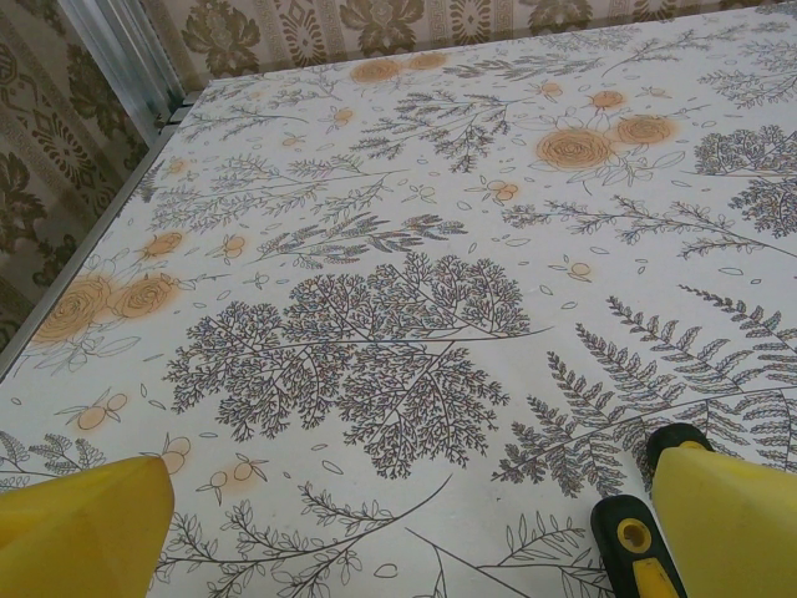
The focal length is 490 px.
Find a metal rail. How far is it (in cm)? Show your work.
Pixel: (117, 75)
Edges: (102, 73), (157, 39)
Apparent size = sqrt((157 - 102)**2 + (73 - 39)**2) = 65 px
Actual size ~ 5.5 cm
Distance = focal length * actual size / apparent size = 490 * 5.5 / 65 = 41.5 cm
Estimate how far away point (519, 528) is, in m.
0.15
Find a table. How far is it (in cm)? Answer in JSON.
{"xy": [411, 548], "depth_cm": 14.9}
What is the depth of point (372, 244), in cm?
24.3
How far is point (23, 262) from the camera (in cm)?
32.3
